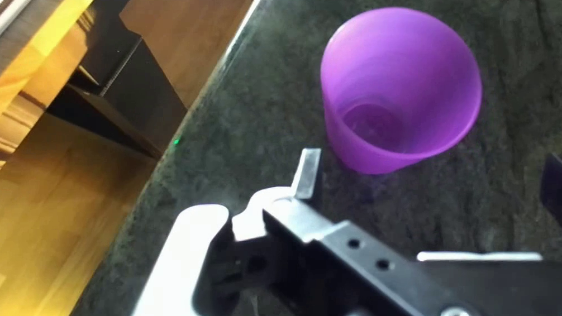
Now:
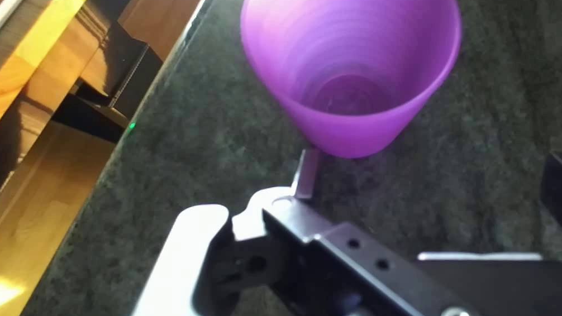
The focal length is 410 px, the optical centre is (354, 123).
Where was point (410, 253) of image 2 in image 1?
[412, 253]
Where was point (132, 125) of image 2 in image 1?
[180, 133]
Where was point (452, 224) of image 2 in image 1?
[447, 232]
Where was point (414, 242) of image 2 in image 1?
[417, 245]
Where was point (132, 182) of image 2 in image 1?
[185, 182]
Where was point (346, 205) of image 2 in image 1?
[364, 212]
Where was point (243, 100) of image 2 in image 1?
[281, 118]
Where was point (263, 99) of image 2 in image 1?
[298, 118]
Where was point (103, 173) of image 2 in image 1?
[158, 174]
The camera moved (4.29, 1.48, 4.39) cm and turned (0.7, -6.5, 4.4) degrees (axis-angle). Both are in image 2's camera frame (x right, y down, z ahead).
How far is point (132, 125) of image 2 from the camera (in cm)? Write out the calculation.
In image 1: (180, 133)
Lens distortion: small
With the camera's turn undone = (180, 133) rotated by (-0.7, 6.5, -4.4) degrees = (234, 149)
Disparity in x = 234 - 132 = 102 px
Pixels from centre = 234 - 354 = -120 px
Depth = (focal length * move right - pixels from centre * move ahead) / disparity = (410 * 4.29 - (-120) * 4.39) / 102 = (1758.9 - (-526.8)) / 102 = 2285.7 / 102 = 22.4 cm
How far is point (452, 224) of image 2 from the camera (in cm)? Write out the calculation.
In image 1: (447, 232)
Lens distortion: small
With the camera's turn undone = (447, 232) rotated by (-0.7, 6.5, -4.4) degrees = (507, 232)
Disparity in x = 507 - 452 = 55 px
Pixels from centre = 507 - 354 = 153 px
Depth = (focal length * move right - pixels from centre * move ahead) / disparity = (410 * 4.29 - 153 * 4.39) / 55 = (1758.9 - 671.67) / 55 = 1087.23 / 55 = 19.8 cm
